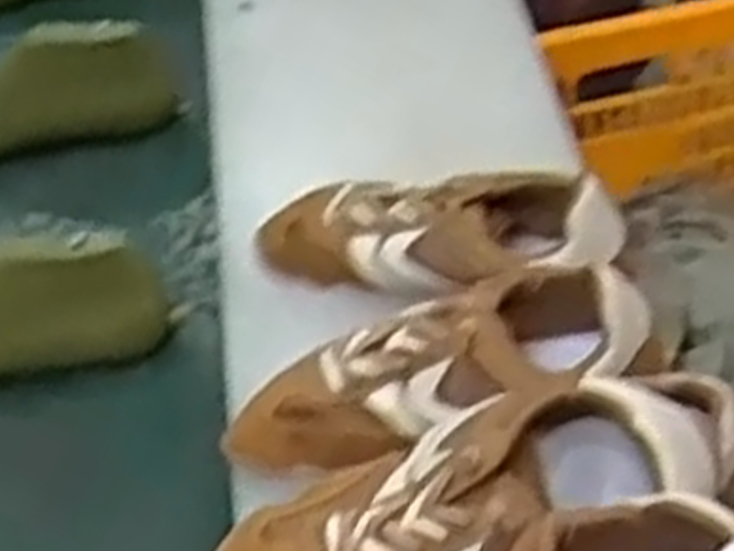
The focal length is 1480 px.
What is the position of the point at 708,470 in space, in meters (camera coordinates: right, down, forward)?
(0.153, 0.087, 0.651)

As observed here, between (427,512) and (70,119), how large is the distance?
2.217 ft

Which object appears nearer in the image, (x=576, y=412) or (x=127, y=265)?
(x=576, y=412)

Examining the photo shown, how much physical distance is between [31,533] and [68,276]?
0.525ft

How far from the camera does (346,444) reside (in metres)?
0.787

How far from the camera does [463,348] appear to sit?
0.768 metres

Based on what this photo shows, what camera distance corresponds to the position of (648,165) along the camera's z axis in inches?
57.22

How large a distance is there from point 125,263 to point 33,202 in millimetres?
301

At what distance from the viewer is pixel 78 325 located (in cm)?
94.1

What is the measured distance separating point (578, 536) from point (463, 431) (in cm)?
8.7

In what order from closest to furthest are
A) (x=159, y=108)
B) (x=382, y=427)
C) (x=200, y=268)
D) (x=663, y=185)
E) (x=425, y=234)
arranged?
(x=382, y=427), (x=425, y=234), (x=200, y=268), (x=159, y=108), (x=663, y=185)

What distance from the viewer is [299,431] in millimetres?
788

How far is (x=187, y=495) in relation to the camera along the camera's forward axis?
2.995 feet

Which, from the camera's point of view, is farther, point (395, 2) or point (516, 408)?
point (395, 2)

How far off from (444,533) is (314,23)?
71.7 centimetres

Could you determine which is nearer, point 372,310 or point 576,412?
point 576,412

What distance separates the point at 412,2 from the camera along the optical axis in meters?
1.255

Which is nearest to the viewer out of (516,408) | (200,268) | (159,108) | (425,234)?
(516,408)

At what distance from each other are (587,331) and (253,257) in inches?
9.07

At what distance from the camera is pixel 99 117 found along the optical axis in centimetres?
121.5

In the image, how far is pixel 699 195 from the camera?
141.0cm

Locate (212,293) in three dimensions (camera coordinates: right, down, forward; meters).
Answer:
(-0.107, 0.013, 1.036)

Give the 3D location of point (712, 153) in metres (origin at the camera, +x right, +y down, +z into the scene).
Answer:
(0.342, -0.121, 1.463)
